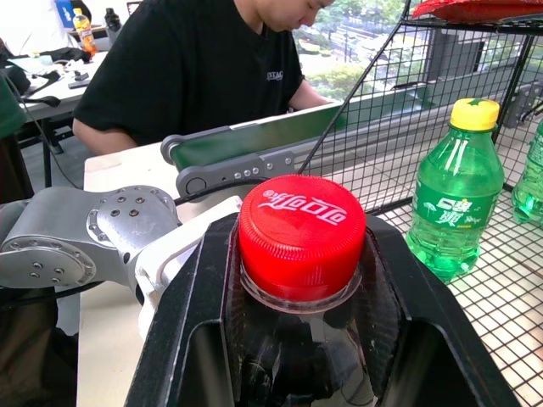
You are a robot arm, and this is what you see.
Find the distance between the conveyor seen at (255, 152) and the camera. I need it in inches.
~16.9 in.
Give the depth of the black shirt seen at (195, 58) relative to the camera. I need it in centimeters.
~67.9 cm.
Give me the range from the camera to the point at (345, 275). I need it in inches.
~2.8 in.
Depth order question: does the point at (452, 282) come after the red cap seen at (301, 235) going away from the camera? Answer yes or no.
Yes.
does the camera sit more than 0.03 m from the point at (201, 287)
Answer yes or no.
Yes.
